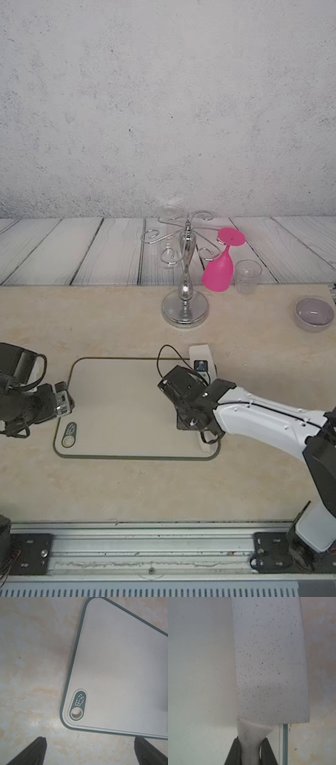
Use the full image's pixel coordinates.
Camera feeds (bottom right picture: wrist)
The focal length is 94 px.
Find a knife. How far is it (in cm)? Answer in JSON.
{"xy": [270, 662], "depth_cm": 9.5}
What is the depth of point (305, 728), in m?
0.144
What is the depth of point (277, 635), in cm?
9.5
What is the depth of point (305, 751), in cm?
14.4
